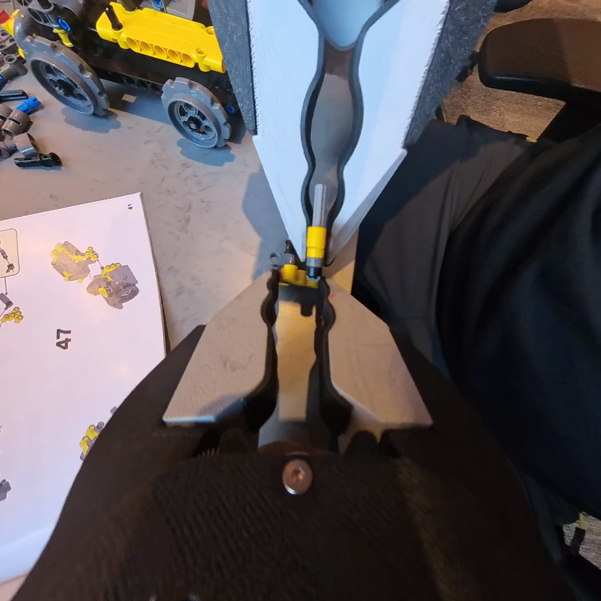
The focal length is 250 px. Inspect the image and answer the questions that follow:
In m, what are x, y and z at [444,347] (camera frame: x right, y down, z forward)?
(0.143, 0.047, 0.251)

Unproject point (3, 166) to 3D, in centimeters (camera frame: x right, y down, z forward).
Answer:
(-18.6, -8.4, 15.8)

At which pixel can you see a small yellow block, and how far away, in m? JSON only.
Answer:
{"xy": [292, 273], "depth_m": 0.132}

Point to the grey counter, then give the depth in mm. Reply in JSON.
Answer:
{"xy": [195, 182], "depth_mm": 165}

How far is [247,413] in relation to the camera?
6.9cm

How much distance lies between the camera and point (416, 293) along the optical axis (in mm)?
275

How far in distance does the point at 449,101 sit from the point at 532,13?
0.704 metres

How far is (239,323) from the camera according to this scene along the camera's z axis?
96 mm

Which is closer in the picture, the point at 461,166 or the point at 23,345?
the point at 23,345

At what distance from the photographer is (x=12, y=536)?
10.6 cm

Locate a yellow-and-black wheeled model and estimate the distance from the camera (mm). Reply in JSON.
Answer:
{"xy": [146, 48], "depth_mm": 143}

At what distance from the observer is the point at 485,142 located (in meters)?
0.290

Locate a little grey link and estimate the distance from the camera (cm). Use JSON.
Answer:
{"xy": [276, 258], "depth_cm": 14.2}

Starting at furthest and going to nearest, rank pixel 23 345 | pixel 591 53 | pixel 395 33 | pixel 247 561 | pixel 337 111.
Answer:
1. pixel 591 53
2. pixel 337 111
3. pixel 23 345
4. pixel 395 33
5. pixel 247 561

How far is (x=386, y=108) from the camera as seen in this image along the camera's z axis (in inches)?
3.69

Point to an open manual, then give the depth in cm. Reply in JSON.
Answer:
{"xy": [81, 292], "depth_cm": 14.2}

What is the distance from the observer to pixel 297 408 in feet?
0.451

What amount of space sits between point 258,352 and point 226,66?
0.345ft

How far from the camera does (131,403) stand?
0.068 metres

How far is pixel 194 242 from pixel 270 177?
2.70 inches

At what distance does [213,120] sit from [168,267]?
0.088 m

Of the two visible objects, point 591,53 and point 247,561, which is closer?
point 247,561
